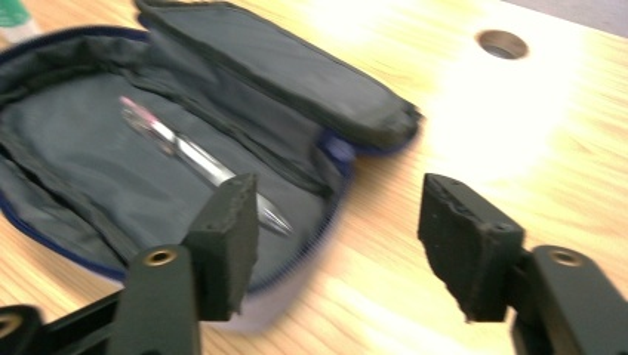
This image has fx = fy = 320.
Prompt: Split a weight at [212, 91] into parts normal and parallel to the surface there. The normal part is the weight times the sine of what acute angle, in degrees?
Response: 18 deg

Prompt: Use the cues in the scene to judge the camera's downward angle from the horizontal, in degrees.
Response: 56 deg

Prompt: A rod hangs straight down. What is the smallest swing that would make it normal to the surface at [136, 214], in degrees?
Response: 8 deg

